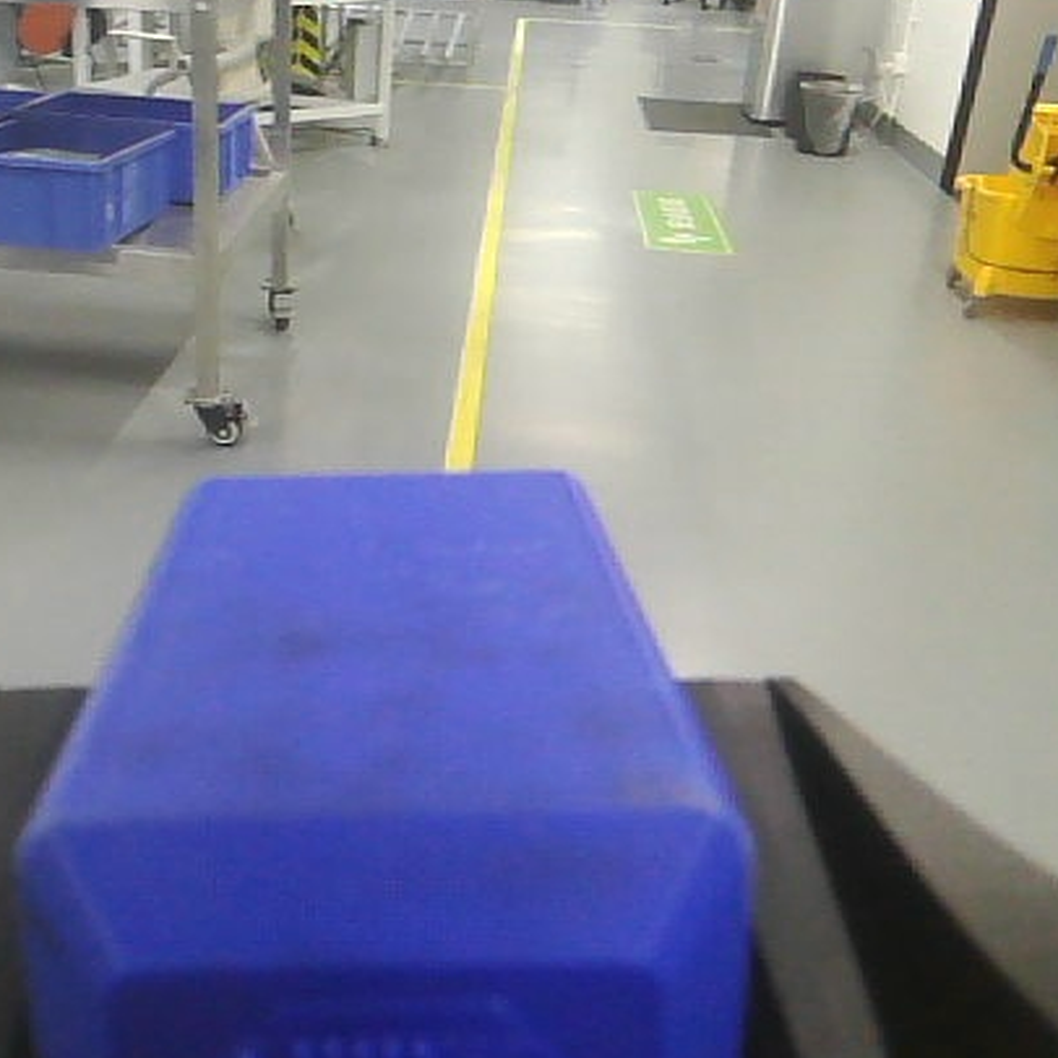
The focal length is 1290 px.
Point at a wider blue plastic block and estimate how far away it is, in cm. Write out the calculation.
Location: (386, 819)
Edges: (50, 780), (725, 780)
Size in the image = 725 - 50 = 675 px
True size ≈ 4.0 cm
Depth = focal length · true size / size in the image = 1290 · 4.0 / 675 = 7.6 cm
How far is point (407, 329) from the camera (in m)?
3.088
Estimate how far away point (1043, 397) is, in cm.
281.8
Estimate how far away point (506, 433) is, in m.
2.577
